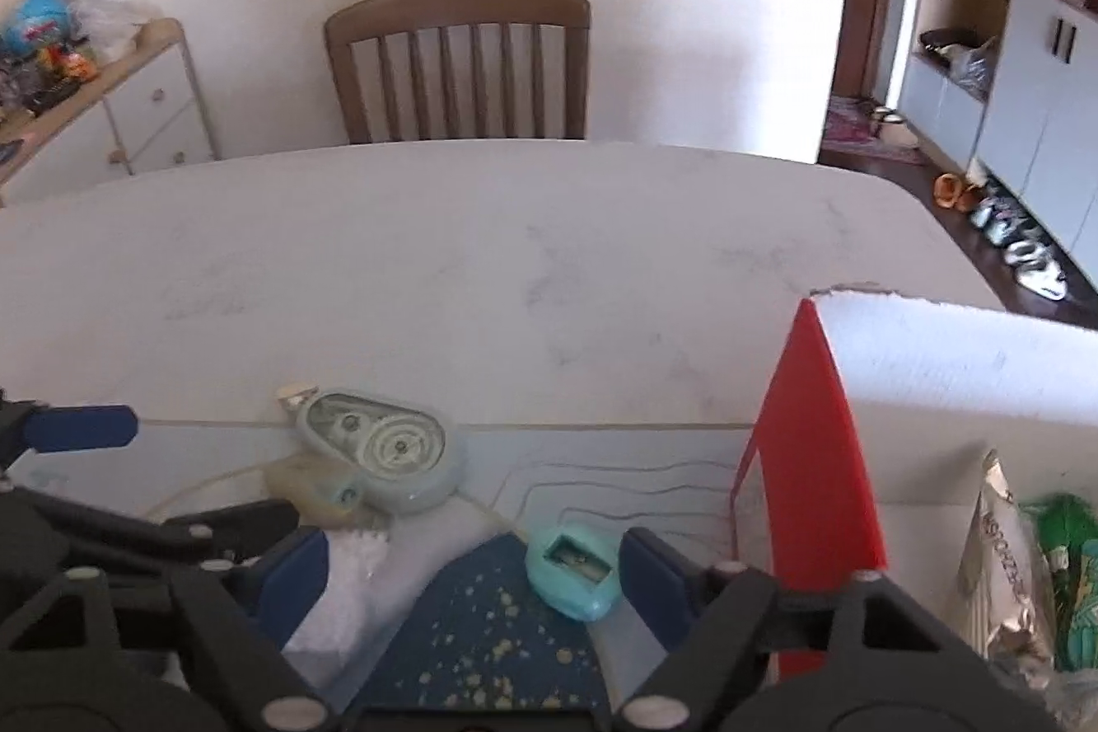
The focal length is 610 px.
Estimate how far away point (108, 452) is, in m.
0.28
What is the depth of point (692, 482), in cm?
25.1
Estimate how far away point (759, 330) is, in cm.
30.7
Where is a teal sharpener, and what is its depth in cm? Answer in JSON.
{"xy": [570, 572], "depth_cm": 21.1}
